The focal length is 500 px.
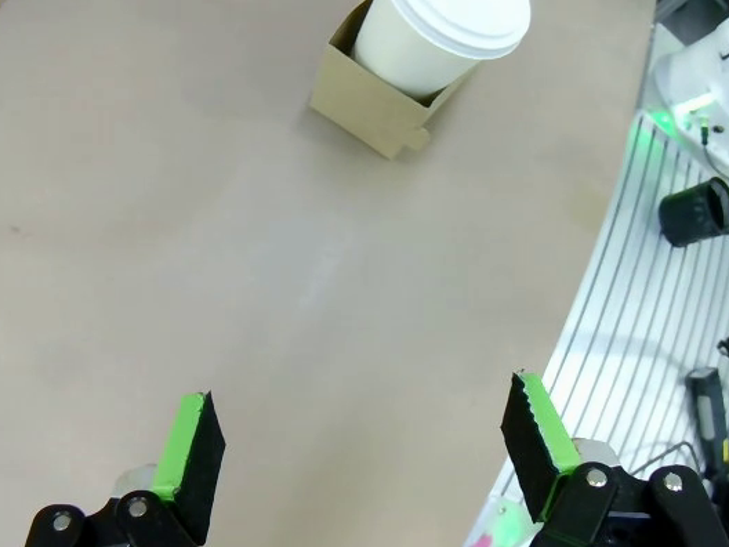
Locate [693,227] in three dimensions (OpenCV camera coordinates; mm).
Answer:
(467, -64, 601)

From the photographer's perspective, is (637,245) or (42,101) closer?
(42,101)

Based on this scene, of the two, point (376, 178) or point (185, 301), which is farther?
point (376, 178)

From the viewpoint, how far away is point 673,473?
8.6cm

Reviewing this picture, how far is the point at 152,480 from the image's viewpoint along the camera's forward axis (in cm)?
10.0

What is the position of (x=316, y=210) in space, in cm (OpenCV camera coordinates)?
(-3.7, -4.9, 38.4)

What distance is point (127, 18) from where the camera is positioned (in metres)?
0.37

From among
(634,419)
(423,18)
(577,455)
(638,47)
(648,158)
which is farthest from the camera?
(648,158)

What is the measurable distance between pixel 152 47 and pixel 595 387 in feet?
2.03

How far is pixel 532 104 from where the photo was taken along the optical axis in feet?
1.48

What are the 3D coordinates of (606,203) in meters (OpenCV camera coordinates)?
(0.241, -0.069, 0.455)

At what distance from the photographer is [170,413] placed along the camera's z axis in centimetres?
33.6

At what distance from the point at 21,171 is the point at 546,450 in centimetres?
40.9

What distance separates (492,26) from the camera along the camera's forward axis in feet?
0.80

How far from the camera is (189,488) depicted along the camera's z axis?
102 millimetres

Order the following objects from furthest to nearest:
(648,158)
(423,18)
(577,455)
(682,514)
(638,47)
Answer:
1. (648,158)
2. (638,47)
3. (423,18)
4. (577,455)
5. (682,514)

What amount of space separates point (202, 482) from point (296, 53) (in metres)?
0.38

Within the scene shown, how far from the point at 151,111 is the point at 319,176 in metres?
0.15

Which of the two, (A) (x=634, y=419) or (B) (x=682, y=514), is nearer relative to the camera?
(B) (x=682, y=514)

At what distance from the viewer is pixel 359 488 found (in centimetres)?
35.9

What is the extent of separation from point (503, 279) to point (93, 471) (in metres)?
0.36

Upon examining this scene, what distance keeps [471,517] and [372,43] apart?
0.36m

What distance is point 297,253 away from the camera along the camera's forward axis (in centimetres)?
37.5
